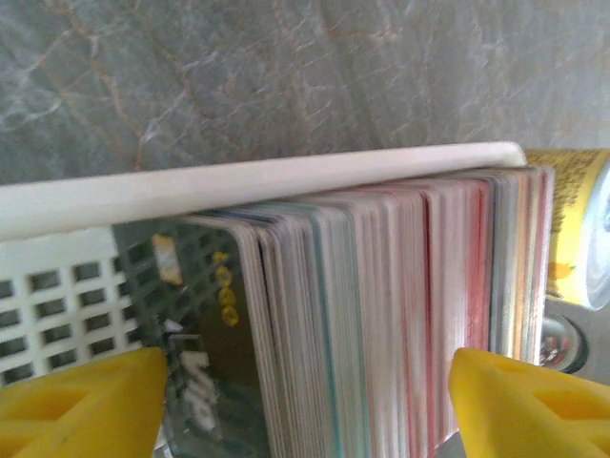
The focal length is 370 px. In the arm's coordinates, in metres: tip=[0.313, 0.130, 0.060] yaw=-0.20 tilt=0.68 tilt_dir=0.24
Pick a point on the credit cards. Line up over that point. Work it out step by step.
Credit cards: at (381, 316)
Going straight down, the gripper lands at: (310, 366)
Error right in the image ≈ 0.013 m
Error up in the image ≈ 0.014 m
Image right, in the arm's axes = (cos(yaw), sin(yaw)) = (cos(-0.20), sin(-0.20)) = (0.980, -0.199)
Image up, in the arm's axes = (-sin(yaw), cos(yaw)) = (0.199, 0.980)
Move = error right × image right + error up × image up = 0.013 × (0.980, -0.199) + 0.014 × (0.199, 0.980) = (0.016, 0.011) m
Goal = tip + move = (0.313, 0.130) + (0.016, 0.011) = (0.329, 0.141) m
Distance to move = √(0.016² + 0.011²) = 0.019 m
Lined up before moving (within 0.02 m)? 0.019 < 0.02, so yes
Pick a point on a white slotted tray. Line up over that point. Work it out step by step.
White slotted tray: at (239, 191)
Going straight down, the gripper lands at: (310, 366)
Error right in the image ≈ -0.013 m
Error up in the image ≈ 0.043 m
Image right, in the arm's axes = (cos(yaw), sin(yaw)) = (cos(-0.20), sin(-0.20)) = (0.980, -0.199)
Image up, in the arm's axes = (-sin(yaw), cos(yaw)) = (0.199, 0.980)
Move = error right × image right + error up × image up = -0.013 × (0.980, -0.199) + 0.043 × (0.199, 0.980) = (-0.004, 0.045) m
Goal = tip + move = (0.313, 0.130) + (-0.004, 0.045) = (0.309, 0.175) m
Distance to move = √((-0.004)² + 0.045²) = 0.045 m
Lined up before moving (within 0.02 m)? 0.045 ≥ 0.02, so no
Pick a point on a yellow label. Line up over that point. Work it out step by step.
Yellow label: at (572, 219)
Going straight down, the gripper lands at: (310, 366)
Error right in the image ≈ 0.127 m
Error up in the image ≈ 0.026 m
Image right, in the arm's axes = (cos(yaw), sin(yaw)) = (cos(-0.20), sin(-0.20)) = (0.980, -0.199)
Image up, in the arm's axes = (-sin(yaw), cos(yaw)) = (0.199, 0.980)
Move = error right × image right + error up × image up = 0.127 × (0.980, -0.199) + 0.026 × (0.199, 0.980) = (0.130, 0.000) m
Goal = tip + move = (0.313, 0.130) + (0.130, 0.000) = (0.443, 0.130) m
Distance to move = √(0.130² + 0.000²) = 0.130 m
Lined up before moving (within 0.02 m)? 0.130 ≥ 0.02, so no
